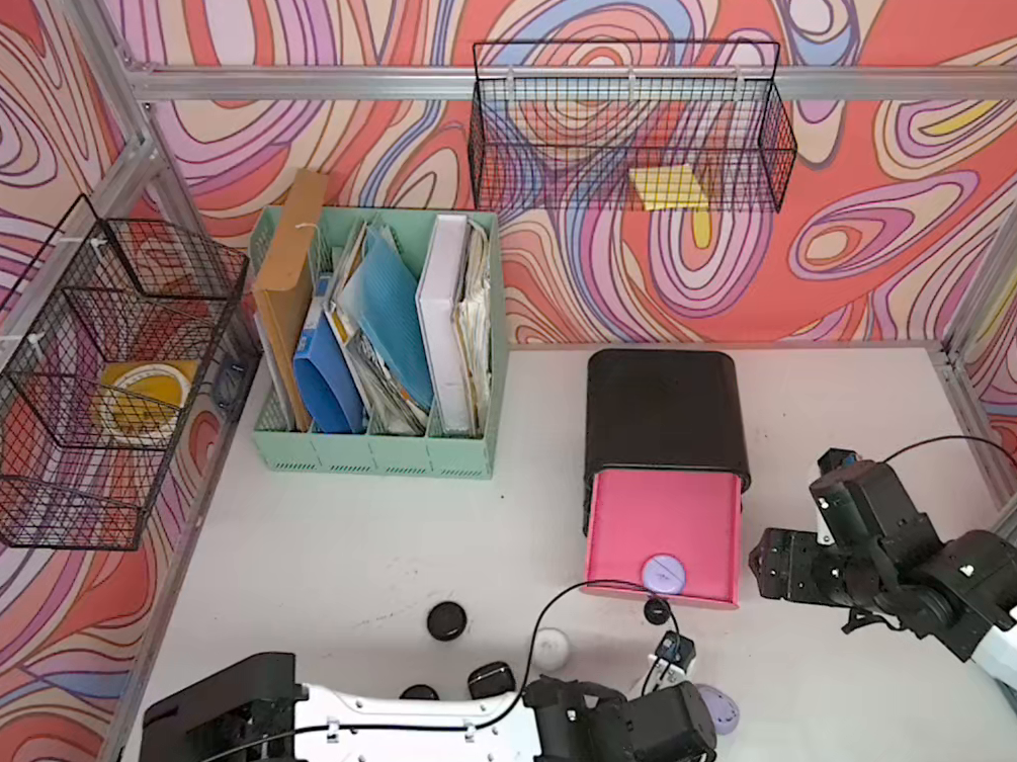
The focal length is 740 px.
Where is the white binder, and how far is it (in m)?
(449, 399), 1.047 m
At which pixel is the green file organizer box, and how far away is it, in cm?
(404, 376), 99.9 cm
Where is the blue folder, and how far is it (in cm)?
(330, 393), 95.1 cm
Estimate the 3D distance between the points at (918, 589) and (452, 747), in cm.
34.5
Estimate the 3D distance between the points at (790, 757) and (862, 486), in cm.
42.6
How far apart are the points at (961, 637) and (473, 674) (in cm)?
53.8
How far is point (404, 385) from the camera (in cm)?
100.5
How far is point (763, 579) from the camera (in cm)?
70.6
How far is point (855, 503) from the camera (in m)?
0.584
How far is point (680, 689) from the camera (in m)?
0.593
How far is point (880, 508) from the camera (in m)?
0.572
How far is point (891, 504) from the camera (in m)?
0.576
